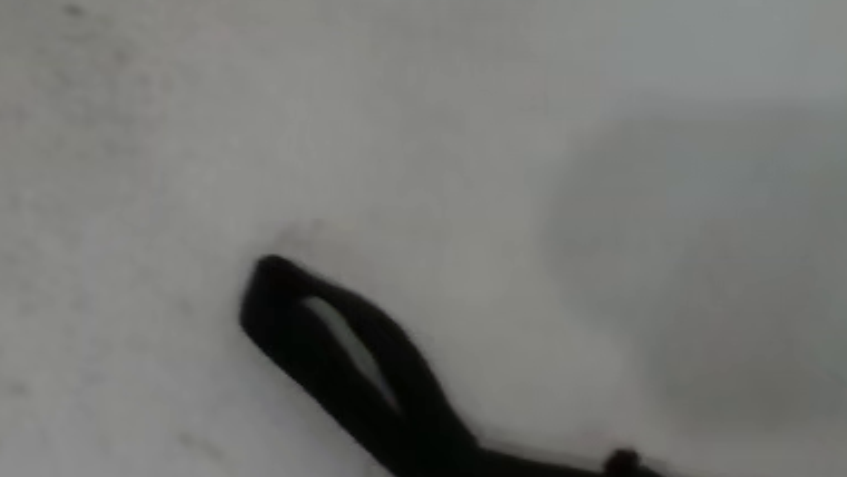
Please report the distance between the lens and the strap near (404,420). 0.228 m
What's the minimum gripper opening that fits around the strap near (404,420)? 0.019 m
